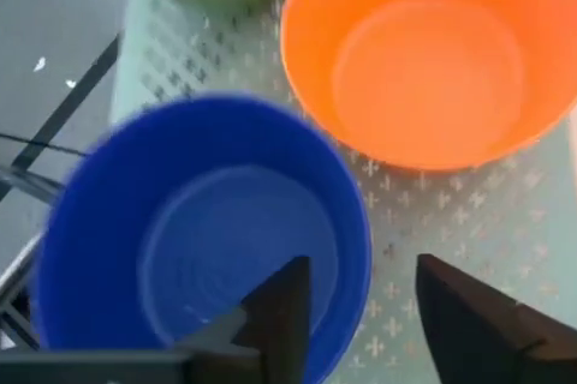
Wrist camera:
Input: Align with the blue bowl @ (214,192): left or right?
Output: Left.
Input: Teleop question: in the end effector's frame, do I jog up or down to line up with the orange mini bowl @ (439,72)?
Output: Up.
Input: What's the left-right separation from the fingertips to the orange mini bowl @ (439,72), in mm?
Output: Right 42 mm.
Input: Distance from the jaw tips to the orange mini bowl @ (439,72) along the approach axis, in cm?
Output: 10.5 cm.
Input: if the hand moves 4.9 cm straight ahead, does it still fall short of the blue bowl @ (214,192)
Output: Yes.
